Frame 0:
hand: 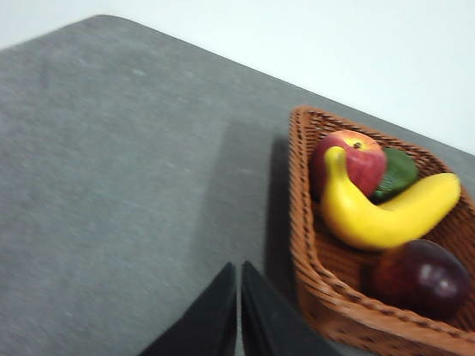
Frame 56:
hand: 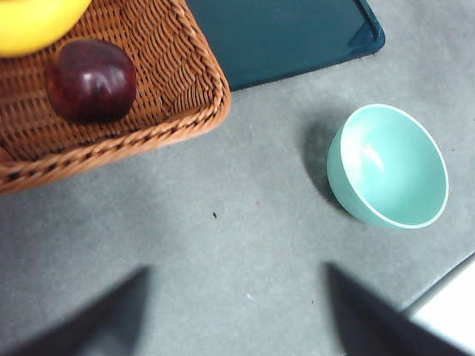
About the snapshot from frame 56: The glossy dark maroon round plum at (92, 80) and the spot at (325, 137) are 240 millimeters apart.
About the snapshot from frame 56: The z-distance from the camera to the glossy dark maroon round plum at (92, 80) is 264 millimeters.
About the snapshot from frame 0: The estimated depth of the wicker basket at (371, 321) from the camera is 212 millimeters.
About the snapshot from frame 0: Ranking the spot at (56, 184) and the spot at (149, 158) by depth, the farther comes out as the spot at (149, 158).
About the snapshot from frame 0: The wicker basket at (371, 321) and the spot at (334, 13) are 552 millimeters apart.
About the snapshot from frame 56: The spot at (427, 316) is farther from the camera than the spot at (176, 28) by 60 millimeters.
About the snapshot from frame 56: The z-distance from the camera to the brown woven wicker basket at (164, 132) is 272 millimeters.
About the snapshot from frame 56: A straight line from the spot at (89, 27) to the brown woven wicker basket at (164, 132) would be 140 millimeters long.
